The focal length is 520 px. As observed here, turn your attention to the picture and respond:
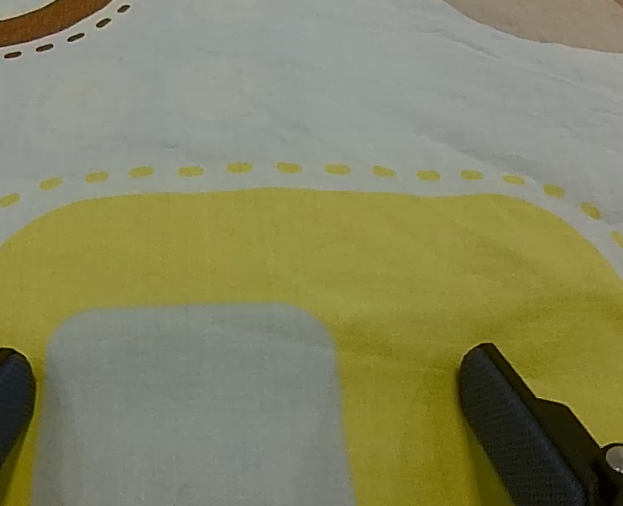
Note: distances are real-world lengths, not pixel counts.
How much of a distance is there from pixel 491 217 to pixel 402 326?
4.1 cm

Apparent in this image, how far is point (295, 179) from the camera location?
0.130 m

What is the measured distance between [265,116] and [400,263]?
0.185 ft

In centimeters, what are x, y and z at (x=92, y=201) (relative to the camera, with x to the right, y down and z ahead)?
(-5.4, -1.2, 12.0)

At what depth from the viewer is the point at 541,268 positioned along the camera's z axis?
122 millimetres

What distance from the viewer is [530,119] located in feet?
0.495

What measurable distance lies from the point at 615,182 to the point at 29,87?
187 mm

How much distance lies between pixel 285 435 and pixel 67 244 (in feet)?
0.218

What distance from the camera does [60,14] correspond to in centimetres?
16.2

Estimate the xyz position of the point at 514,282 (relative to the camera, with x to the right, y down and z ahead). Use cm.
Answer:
(4.9, 0.8, 11.9)

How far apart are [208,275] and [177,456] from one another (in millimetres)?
40

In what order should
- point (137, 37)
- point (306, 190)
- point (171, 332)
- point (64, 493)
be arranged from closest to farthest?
point (64, 493)
point (171, 332)
point (306, 190)
point (137, 37)

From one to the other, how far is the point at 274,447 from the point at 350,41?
12.9 cm

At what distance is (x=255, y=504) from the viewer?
0.088 m

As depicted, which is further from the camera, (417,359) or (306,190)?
(306,190)

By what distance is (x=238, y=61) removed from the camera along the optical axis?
152 millimetres

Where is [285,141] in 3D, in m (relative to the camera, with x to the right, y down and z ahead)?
(-0.007, -0.030, 0.136)

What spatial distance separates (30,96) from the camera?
0.450 feet

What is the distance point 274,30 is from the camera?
16.2 cm

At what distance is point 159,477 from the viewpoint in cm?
8.9

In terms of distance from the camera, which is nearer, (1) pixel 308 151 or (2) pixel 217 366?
(2) pixel 217 366

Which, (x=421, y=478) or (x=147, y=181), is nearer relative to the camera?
(x=421, y=478)

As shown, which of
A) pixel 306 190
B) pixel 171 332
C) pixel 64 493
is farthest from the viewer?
pixel 306 190
